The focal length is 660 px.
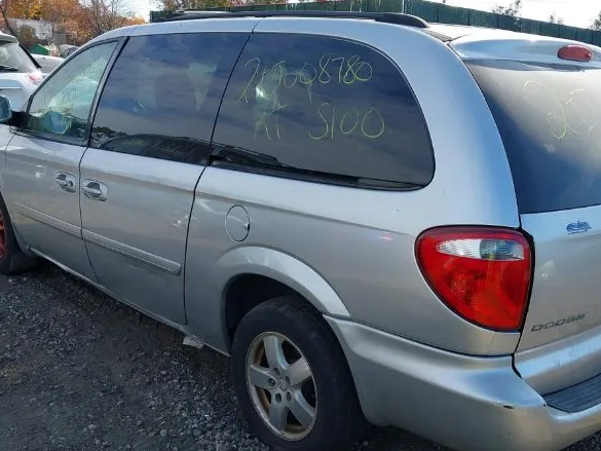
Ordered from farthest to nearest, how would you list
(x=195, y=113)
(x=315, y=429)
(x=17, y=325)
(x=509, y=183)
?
(x=17, y=325)
(x=195, y=113)
(x=315, y=429)
(x=509, y=183)

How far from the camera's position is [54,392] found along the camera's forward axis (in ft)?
11.9

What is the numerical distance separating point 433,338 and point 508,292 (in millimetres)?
302

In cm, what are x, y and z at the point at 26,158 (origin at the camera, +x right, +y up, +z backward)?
(-182, 44, -458)

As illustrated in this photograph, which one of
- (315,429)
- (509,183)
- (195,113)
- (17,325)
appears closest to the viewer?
(509,183)

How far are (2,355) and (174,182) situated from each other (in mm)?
1733

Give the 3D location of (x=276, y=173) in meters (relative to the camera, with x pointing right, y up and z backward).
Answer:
(-0.10, 0.22, -2.80)

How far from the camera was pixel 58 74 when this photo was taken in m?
4.58

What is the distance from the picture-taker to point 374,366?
2.43m

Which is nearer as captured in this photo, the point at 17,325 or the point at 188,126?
the point at 188,126

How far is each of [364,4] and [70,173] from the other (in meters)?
29.7

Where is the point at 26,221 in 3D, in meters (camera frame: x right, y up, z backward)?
(-1.90, 0.02, -4.76)

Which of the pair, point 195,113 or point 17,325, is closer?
point 195,113

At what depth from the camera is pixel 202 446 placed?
311 cm

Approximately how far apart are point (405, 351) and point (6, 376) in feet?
8.28

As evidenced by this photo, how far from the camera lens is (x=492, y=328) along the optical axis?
214 centimetres

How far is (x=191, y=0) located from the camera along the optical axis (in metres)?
47.8

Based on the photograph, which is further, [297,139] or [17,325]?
[17,325]

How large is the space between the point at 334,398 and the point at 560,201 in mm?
1149

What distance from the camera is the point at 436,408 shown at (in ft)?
7.48

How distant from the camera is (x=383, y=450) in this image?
119 inches

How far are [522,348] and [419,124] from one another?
0.87 m

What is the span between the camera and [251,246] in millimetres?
2836
